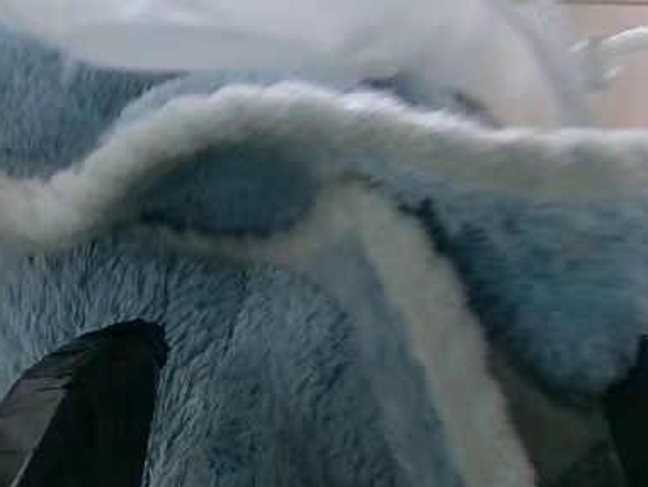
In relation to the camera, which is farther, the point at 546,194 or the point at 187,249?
the point at 187,249

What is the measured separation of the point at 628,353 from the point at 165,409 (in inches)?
2.53

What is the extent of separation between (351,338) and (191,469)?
33mm

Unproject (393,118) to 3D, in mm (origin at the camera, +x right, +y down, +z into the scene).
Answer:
(8, -14, 76)

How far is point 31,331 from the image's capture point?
104 millimetres

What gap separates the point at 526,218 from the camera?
0.07 meters

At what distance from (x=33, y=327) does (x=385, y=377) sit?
58 millimetres

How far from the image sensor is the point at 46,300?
10.5cm

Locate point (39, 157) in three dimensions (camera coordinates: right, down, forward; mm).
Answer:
(-42, -13, 98)

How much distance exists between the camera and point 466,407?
0.246 feet

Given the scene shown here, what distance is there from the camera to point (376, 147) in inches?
3.02

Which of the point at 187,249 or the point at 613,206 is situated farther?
the point at 187,249

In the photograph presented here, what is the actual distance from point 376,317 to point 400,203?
1.4 cm

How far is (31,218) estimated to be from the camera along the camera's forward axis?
99 mm

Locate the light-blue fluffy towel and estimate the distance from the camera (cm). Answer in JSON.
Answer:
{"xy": [284, 455], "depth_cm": 9.1}

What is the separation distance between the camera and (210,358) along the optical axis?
0.327 ft

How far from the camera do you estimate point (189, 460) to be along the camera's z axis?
0.10m
